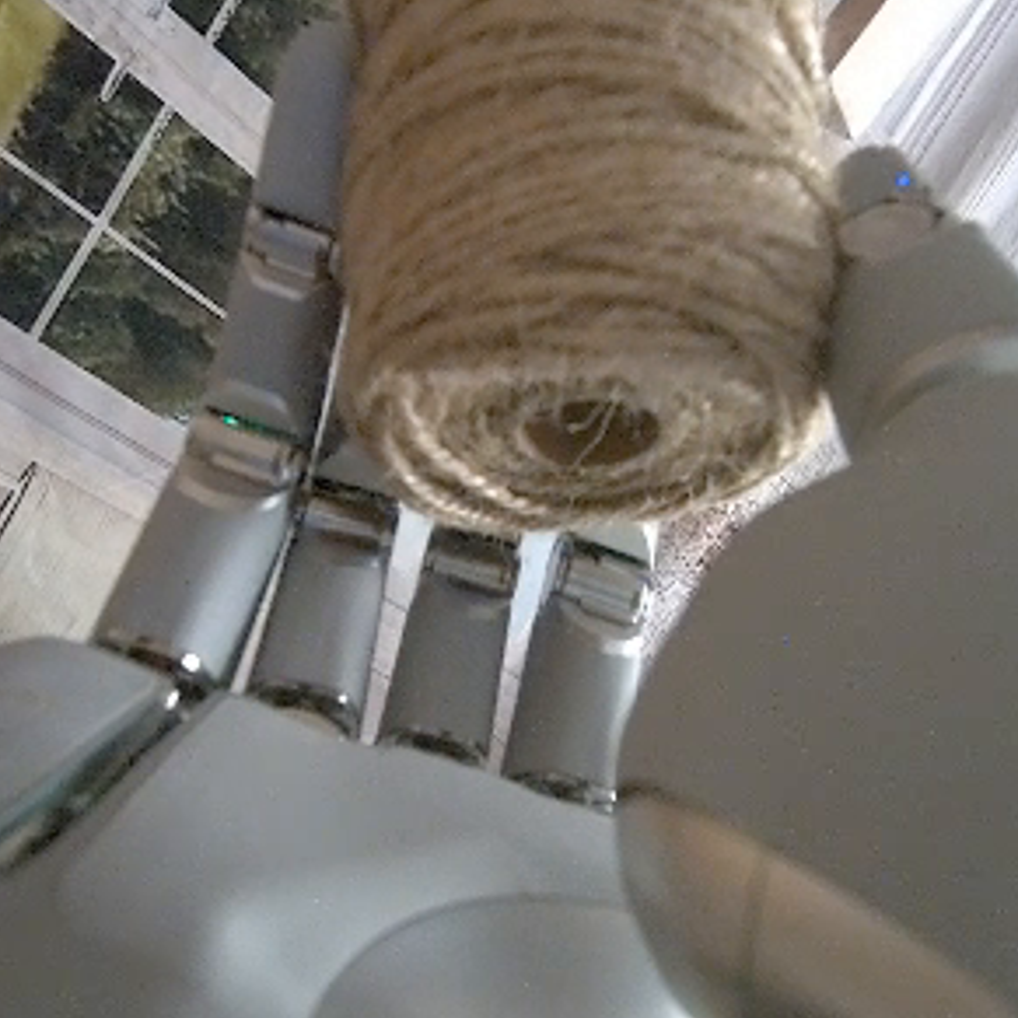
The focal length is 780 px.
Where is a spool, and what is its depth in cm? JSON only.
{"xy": [585, 169], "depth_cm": 7.9}
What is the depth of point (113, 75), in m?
0.447
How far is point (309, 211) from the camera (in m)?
0.103
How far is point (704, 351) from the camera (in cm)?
8.1
